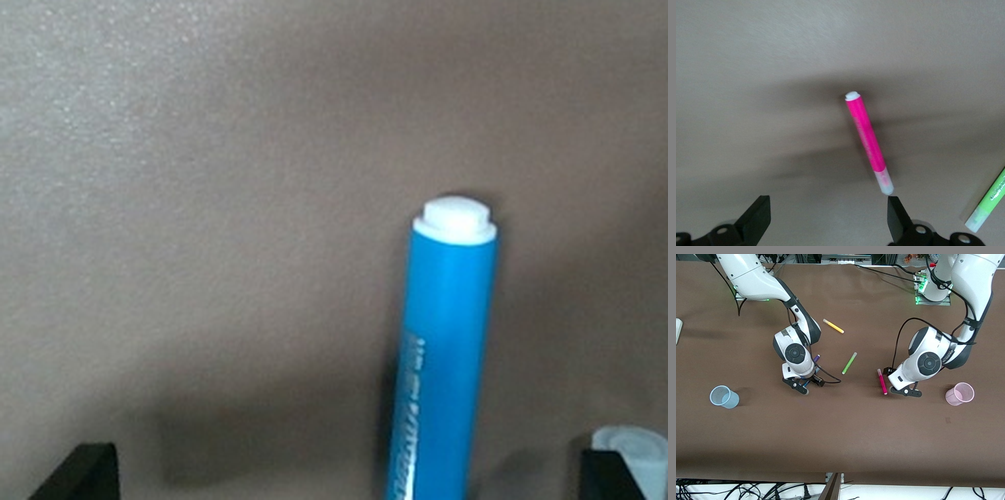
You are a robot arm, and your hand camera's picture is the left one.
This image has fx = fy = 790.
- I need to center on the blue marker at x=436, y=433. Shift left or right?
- right
